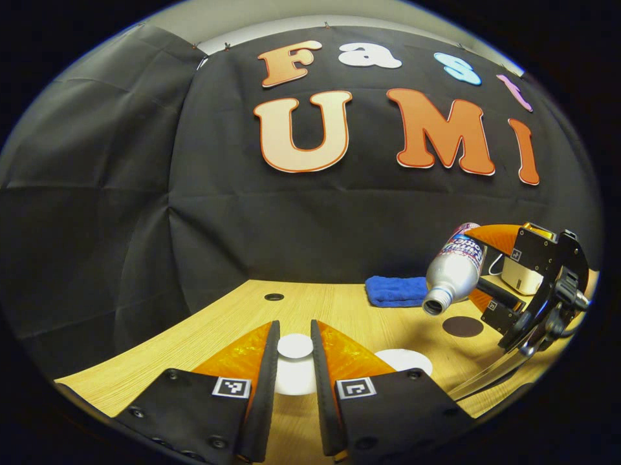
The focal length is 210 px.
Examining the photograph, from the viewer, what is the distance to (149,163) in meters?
0.47

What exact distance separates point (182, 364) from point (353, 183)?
637 mm

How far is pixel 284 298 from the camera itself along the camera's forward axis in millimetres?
554

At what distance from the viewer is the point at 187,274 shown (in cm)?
63.0

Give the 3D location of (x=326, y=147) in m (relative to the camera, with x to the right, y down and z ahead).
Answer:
(0.055, -0.296, 0.587)

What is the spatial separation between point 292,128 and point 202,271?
0.63 m

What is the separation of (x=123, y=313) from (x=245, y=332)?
1.238 feet

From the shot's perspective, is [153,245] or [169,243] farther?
[169,243]

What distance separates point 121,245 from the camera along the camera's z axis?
0.38m

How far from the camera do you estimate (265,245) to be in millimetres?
672

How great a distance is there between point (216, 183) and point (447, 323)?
2.578ft

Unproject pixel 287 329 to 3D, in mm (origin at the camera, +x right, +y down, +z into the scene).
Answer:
(-43, 223, 375)

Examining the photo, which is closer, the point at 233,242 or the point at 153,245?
the point at 153,245

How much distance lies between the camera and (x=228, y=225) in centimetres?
65.0

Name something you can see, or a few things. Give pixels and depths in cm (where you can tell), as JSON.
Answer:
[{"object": "dark coaster", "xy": [462, 326]}, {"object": "white teacup lid", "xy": [294, 347], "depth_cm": 10.6}, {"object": "blue cloth", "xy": [396, 290], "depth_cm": 51.4}]

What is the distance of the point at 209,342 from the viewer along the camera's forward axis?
0.29 meters

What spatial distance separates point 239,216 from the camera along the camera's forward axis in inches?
25.57

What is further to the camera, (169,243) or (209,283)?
(209,283)
